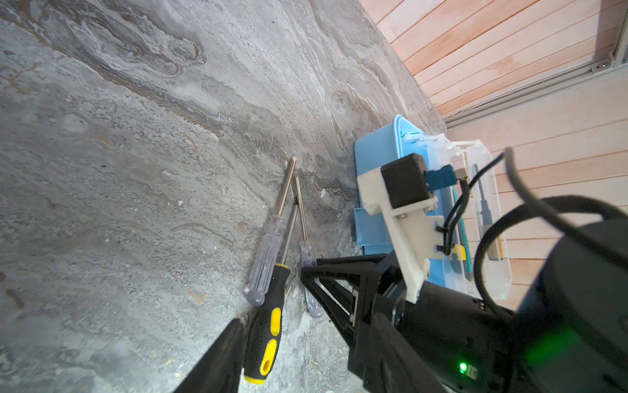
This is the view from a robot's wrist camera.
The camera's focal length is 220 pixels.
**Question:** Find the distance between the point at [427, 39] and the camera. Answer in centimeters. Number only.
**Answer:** 53.3

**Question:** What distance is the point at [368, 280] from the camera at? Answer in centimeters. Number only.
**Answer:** 16.6

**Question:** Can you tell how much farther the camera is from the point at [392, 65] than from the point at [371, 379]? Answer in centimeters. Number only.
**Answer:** 34.9

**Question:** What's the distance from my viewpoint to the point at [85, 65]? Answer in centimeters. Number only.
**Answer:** 13.9

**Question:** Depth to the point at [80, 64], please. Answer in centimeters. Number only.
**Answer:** 13.7

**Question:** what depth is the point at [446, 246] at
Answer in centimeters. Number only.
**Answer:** 15.2

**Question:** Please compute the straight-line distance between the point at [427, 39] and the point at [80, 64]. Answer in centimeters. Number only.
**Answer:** 65.3

